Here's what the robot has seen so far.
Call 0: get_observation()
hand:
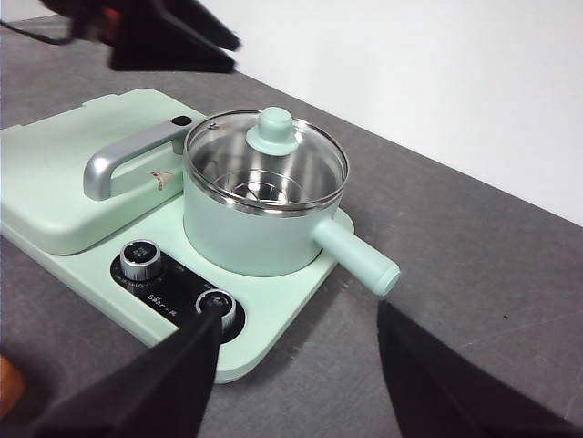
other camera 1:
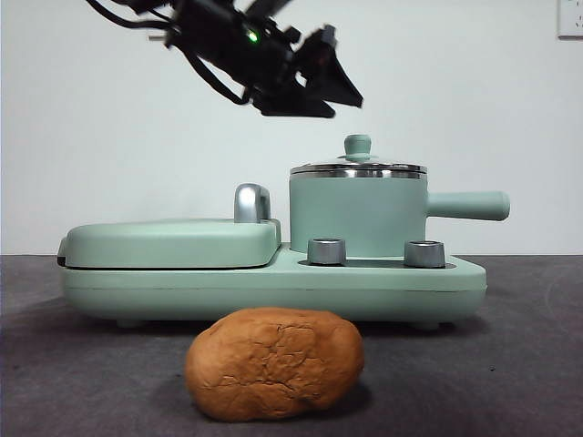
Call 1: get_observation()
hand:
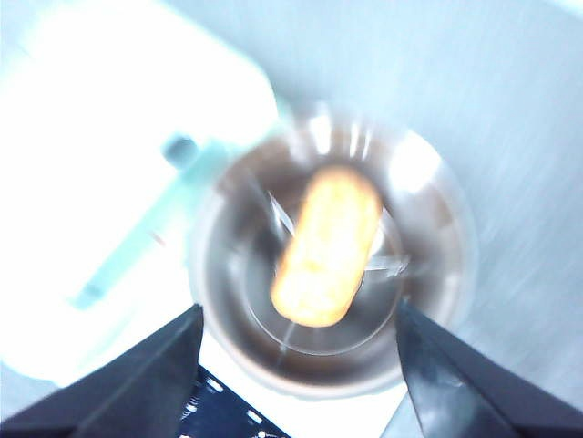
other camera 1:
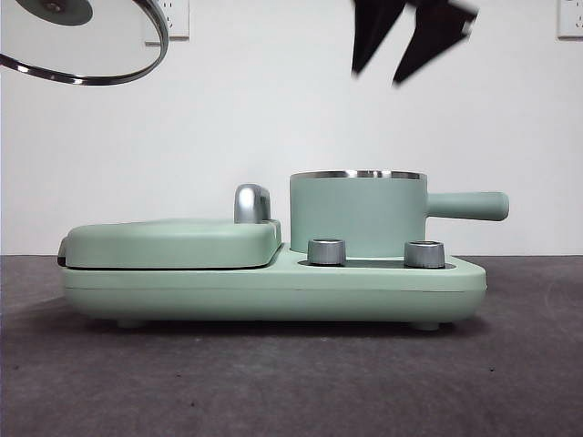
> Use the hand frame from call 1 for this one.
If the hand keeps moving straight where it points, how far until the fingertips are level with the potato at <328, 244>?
Approximately 9.9 cm.
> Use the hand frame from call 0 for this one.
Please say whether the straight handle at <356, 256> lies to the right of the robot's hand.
yes
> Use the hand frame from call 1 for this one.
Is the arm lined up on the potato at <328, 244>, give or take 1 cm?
no
